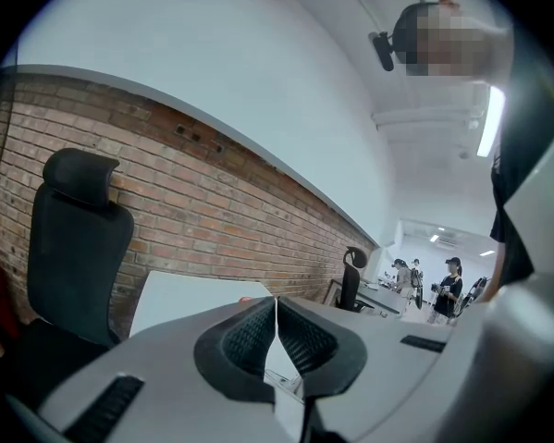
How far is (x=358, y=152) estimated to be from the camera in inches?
45.65

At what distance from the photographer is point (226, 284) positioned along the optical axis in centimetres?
65.7

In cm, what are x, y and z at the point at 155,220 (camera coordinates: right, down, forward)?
(-51.8, -0.9, 48.7)

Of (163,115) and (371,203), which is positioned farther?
(371,203)

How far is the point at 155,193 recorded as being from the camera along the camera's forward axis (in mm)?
472

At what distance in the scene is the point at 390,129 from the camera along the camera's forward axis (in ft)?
5.394

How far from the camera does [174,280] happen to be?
1.635 ft

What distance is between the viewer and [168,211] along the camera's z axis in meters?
0.516

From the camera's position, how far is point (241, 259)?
771mm

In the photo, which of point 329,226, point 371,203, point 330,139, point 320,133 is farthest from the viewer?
point 371,203

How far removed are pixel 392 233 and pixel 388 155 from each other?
1525mm

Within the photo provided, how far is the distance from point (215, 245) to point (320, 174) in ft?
2.473

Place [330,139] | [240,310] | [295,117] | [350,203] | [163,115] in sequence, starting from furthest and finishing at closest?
[350,203], [330,139], [295,117], [163,115], [240,310]

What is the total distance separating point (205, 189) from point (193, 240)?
0.252 m

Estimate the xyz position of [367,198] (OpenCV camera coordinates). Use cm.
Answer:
(103.9, -27.2, 144.2)

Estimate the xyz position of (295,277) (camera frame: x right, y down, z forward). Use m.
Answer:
(0.155, 0.469, 1.103)

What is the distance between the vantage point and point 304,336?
0.069 meters

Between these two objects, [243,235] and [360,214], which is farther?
[360,214]

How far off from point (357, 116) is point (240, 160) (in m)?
1.305

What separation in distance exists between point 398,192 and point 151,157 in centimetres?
384.2

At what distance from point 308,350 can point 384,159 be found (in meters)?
2.566

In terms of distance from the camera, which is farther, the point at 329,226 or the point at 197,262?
the point at 329,226

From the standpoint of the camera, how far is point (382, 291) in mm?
1575
